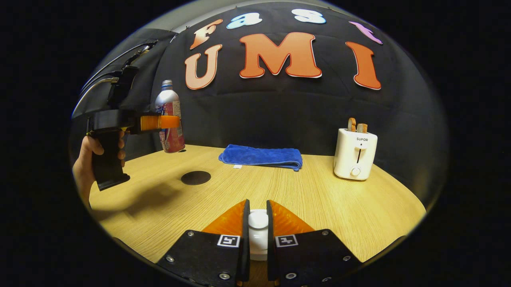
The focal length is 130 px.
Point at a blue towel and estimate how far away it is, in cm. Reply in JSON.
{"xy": [238, 154], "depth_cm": 52.0}
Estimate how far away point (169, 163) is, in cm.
46.3
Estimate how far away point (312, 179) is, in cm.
34.8
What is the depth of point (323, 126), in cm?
48.3
